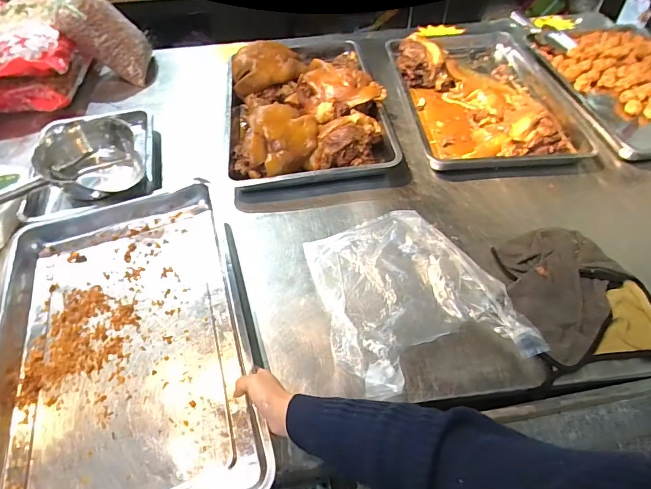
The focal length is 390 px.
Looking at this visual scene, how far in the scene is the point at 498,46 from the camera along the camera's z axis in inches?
48.05

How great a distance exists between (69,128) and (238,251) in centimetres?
47.9

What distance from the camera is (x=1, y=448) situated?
550 mm

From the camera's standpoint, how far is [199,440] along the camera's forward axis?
546mm

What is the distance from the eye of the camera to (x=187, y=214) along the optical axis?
822 millimetres

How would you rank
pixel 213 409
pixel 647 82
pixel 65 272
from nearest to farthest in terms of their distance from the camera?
pixel 213 409 → pixel 65 272 → pixel 647 82

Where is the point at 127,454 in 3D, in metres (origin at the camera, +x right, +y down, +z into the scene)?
(-0.277, 0.294, 0.542)

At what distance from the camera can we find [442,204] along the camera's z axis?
2.788ft

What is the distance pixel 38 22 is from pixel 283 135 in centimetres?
81.4

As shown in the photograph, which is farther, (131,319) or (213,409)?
(131,319)

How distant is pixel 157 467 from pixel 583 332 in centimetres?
68.6

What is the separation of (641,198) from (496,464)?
857 mm

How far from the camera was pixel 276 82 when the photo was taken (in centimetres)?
105.5

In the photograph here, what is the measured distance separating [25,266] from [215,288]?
0.38m

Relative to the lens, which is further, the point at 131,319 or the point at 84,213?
the point at 84,213

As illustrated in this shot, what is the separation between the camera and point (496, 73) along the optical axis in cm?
114.9

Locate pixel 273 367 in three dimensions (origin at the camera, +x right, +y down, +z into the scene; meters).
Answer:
(-0.085, 0.199, 0.630)

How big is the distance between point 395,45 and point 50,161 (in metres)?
0.97

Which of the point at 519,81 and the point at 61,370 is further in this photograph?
the point at 519,81

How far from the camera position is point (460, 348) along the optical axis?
63.2 centimetres

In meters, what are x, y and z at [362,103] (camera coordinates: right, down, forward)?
(0.091, -0.343, 0.943)

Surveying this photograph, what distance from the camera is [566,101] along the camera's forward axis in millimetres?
1052

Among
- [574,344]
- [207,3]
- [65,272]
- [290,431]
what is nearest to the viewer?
[290,431]
